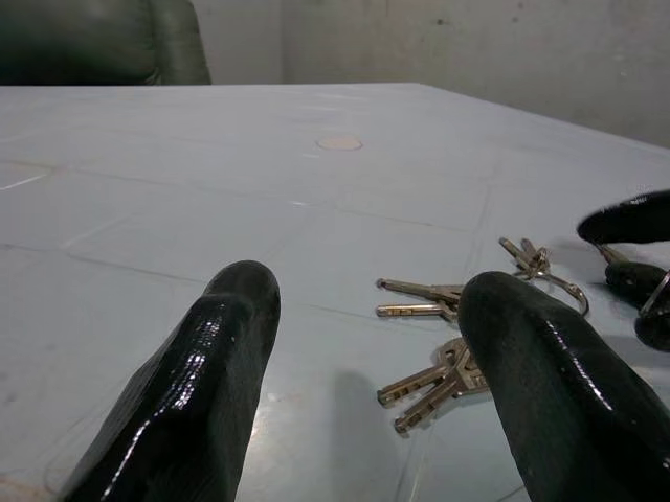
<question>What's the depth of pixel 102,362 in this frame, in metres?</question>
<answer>Approximately 0.176 metres.</answer>
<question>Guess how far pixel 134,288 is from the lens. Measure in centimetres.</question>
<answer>Depth: 22.1 centimetres.</answer>
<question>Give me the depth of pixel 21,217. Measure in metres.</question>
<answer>0.281 metres or so.</answer>
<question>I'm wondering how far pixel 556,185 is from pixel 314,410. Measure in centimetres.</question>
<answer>Roughly 32.7 centimetres.</answer>
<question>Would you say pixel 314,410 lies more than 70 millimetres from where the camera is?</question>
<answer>Yes.</answer>
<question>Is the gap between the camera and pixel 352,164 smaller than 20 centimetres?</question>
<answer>No.</answer>
